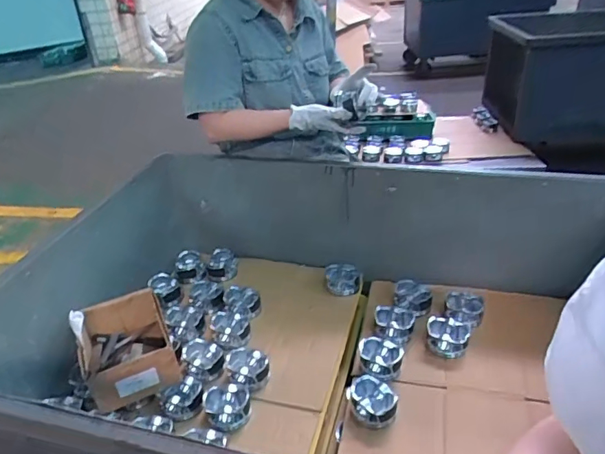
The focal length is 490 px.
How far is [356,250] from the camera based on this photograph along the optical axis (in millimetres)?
1115

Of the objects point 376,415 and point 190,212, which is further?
point 190,212

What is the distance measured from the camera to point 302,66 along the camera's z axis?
3.614 feet

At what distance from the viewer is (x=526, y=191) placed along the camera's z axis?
952 mm

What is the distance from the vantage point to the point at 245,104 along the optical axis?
1089 millimetres

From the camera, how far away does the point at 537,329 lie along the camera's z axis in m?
1.003

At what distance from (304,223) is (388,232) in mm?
196

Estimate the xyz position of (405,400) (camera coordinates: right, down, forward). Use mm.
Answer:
(186, 313, 879)

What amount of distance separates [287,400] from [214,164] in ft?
1.804

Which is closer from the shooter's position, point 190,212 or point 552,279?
point 552,279

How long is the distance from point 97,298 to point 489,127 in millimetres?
1891

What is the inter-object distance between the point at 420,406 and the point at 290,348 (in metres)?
0.290

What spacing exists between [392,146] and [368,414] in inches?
59.69

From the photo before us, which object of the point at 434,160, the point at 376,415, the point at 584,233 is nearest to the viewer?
the point at 376,415

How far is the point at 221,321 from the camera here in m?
1.036

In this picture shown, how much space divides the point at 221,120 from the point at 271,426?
0.632m

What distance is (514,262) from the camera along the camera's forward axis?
1.056 metres

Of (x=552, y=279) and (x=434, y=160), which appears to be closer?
(x=552, y=279)

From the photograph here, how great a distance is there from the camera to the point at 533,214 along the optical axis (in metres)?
0.983

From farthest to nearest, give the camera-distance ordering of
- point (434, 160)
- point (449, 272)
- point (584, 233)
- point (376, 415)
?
point (434, 160)
point (449, 272)
point (584, 233)
point (376, 415)

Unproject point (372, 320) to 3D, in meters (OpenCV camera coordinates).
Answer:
(0.153, 0.204, 1.055)

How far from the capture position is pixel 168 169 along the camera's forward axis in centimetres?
110.5

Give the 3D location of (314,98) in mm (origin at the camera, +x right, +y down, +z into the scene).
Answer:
(28, -305, 1149)
